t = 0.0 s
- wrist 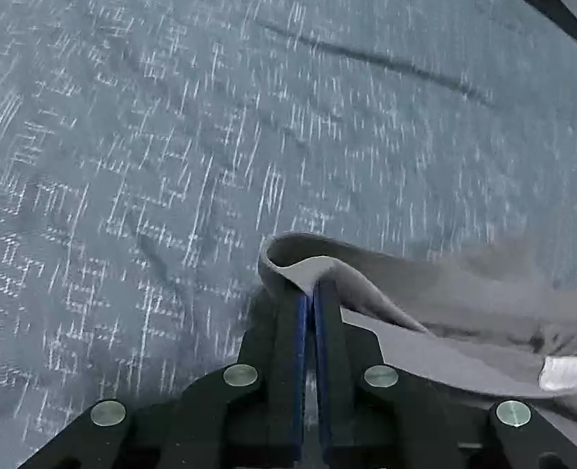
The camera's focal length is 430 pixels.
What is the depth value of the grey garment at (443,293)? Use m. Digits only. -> 0.205
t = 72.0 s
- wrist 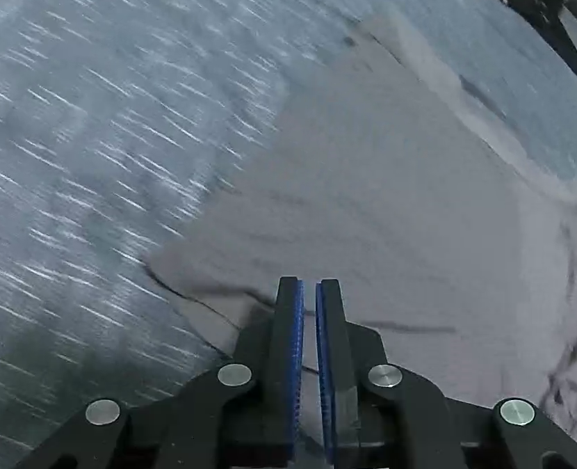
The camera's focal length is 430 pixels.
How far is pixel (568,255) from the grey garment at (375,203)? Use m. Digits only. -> 0.198
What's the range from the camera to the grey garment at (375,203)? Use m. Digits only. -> 0.202
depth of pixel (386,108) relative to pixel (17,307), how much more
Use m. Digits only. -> 0.118
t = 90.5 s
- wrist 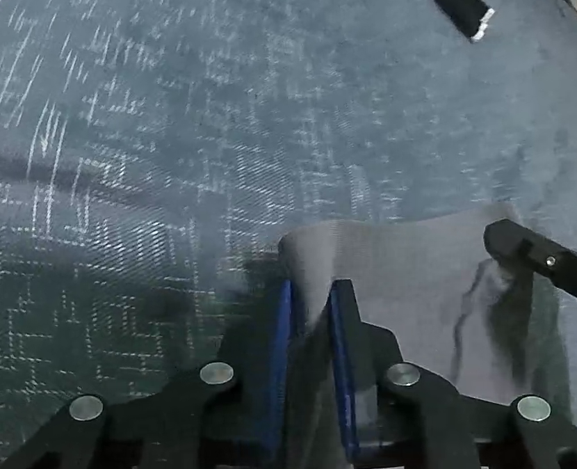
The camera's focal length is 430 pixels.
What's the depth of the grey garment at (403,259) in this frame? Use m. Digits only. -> 0.206
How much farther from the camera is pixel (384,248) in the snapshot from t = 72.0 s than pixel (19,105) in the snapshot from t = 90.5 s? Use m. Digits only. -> 0.069
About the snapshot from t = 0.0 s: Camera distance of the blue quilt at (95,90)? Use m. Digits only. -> 0.190
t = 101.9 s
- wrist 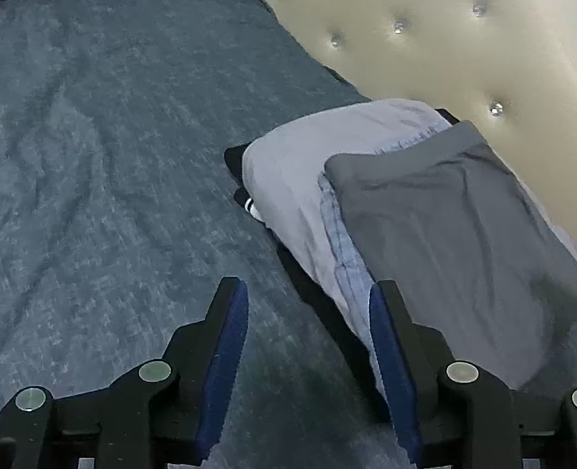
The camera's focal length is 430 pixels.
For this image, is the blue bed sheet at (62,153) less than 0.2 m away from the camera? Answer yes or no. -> no
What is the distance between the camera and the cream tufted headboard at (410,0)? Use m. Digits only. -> 0.548
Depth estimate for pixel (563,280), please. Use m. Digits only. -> 0.338
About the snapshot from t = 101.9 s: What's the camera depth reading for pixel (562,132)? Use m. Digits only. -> 0.464
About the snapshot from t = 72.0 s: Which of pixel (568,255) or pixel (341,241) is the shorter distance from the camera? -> pixel (341,241)
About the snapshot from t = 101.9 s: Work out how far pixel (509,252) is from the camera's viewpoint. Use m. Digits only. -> 0.348
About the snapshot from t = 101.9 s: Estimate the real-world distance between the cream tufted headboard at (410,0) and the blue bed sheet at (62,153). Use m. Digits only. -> 0.524
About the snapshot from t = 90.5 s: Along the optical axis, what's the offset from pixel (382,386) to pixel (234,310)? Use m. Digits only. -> 0.079
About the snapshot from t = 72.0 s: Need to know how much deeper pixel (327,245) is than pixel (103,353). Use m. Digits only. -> 0.055
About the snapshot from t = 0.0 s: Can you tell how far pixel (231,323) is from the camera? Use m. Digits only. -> 0.176
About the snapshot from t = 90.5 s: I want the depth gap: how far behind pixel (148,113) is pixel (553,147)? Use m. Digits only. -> 0.284
